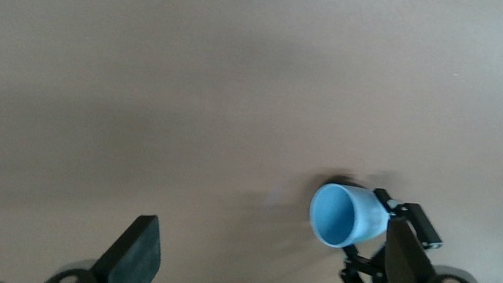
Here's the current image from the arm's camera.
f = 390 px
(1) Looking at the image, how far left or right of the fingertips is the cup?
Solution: right by 0.076 metres
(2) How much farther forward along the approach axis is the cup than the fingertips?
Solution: about 0.356 metres
